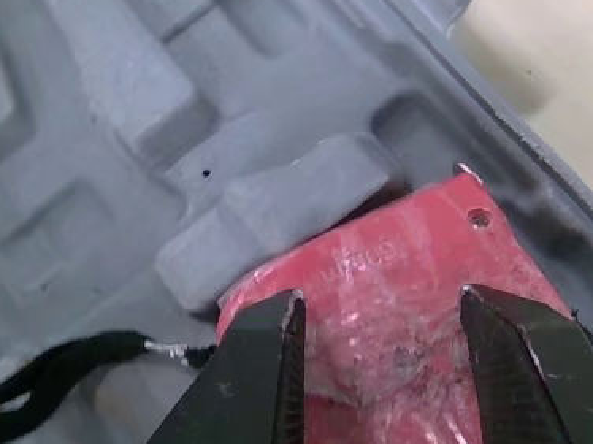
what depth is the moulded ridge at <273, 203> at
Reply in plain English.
It's roughly 116 mm from the lens.
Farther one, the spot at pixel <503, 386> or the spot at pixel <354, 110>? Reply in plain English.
The spot at pixel <354, 110> is deeper.
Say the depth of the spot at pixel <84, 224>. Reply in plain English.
Its depth is about 129 mm.
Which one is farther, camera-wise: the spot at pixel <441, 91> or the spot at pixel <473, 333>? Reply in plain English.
The spot at pixel <441, 91> is more distant.
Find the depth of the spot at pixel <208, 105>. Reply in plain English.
Roughly 128 mm.
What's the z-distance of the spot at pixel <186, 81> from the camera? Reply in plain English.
It's roughly 125 mm from the lens.
